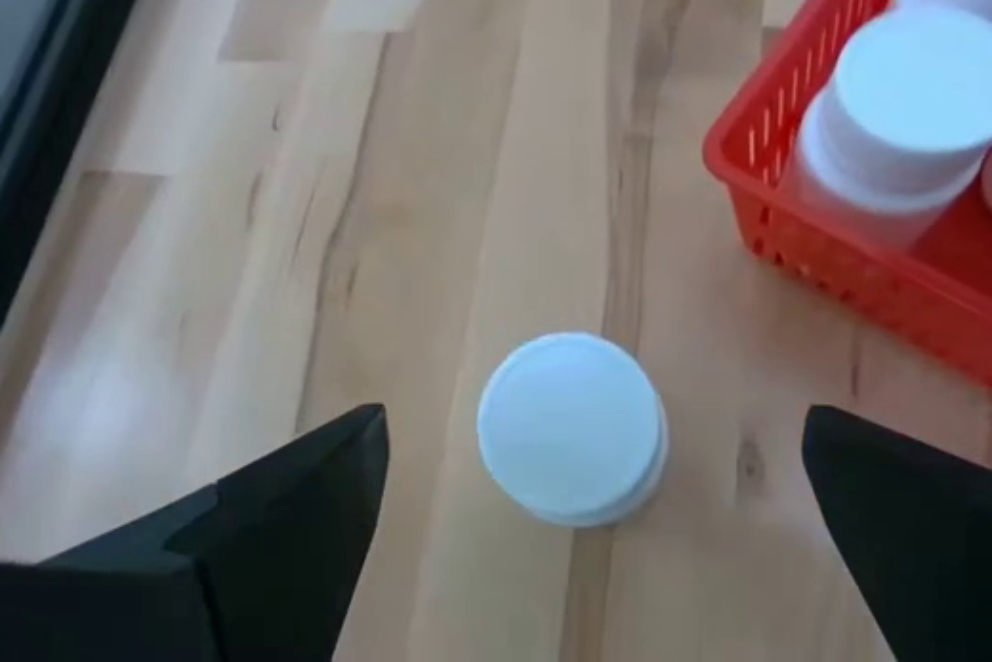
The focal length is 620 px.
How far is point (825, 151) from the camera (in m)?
0.139
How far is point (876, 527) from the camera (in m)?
0.086
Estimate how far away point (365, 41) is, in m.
0.248
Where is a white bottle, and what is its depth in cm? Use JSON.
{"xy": [916, 105], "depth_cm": 12.3}
